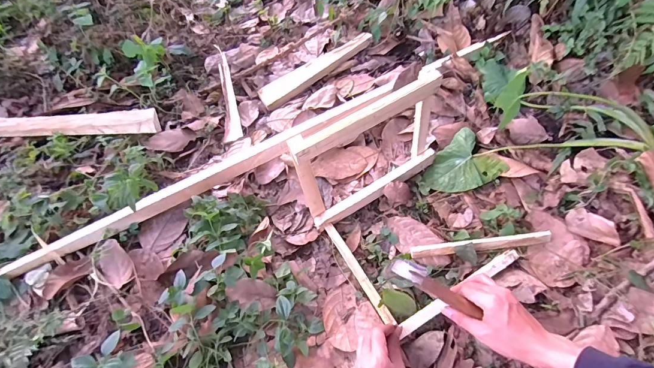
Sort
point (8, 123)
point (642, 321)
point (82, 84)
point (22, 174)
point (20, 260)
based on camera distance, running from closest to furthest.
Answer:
point (642, 321), point (20, 260), point (22, 174), point (8, 123), point (82, 84)

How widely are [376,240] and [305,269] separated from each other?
5.82 inches

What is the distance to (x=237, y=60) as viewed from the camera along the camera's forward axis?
1.036 meters

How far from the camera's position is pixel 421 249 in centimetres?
63.4

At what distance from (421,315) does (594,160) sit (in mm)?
405

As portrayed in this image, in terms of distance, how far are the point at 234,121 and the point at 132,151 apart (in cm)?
24.5

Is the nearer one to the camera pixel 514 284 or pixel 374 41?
pixel 514 284

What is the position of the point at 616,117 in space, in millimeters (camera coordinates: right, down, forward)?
(512, -118, 613)

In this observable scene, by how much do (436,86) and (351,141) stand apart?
0.292 metres

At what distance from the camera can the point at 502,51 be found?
2.677 ft

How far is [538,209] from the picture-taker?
0.639m

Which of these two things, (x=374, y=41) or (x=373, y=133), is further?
(x=374, y=41)

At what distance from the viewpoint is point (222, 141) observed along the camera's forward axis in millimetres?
869

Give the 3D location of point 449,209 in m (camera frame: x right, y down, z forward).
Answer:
(0.240, 0.050, 0.678)

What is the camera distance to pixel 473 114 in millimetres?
742

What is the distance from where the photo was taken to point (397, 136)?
2.595 feet

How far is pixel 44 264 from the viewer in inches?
25.58

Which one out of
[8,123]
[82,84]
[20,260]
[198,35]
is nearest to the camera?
[20,260]

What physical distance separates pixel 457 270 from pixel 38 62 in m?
1.274

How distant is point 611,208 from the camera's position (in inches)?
22.64

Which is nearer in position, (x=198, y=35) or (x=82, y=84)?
(x=82, y=84)

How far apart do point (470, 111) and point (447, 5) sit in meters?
0.370

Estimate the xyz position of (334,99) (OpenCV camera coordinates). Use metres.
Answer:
(0.018, -0.212, 0.872)
